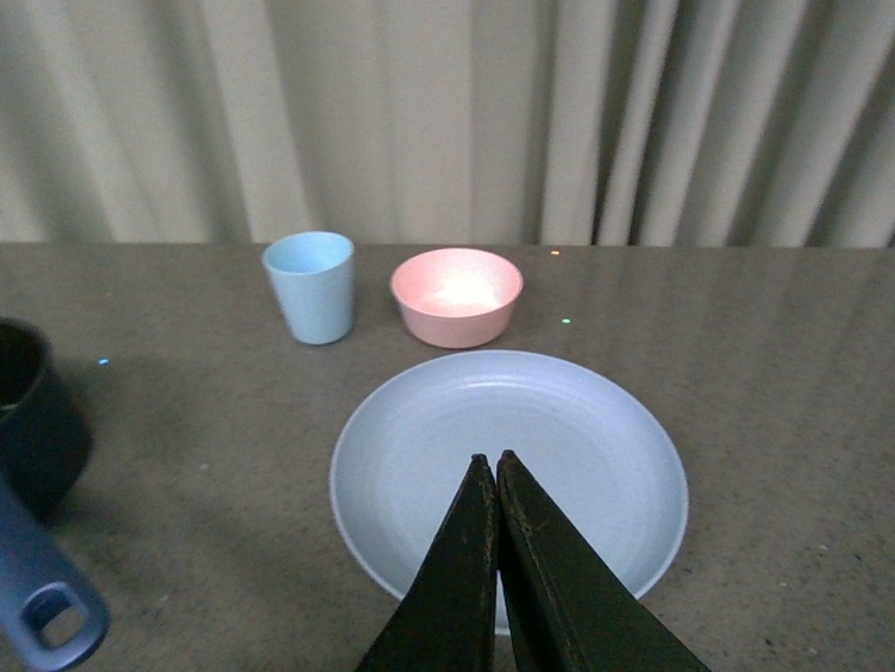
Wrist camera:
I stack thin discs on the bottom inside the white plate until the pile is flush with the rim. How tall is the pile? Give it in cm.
2.3 cm
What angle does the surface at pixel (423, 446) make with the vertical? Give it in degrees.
85°
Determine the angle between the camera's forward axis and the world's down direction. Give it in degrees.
54°
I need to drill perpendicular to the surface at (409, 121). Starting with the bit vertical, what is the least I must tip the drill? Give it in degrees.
85°
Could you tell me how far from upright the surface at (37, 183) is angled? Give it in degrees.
4°
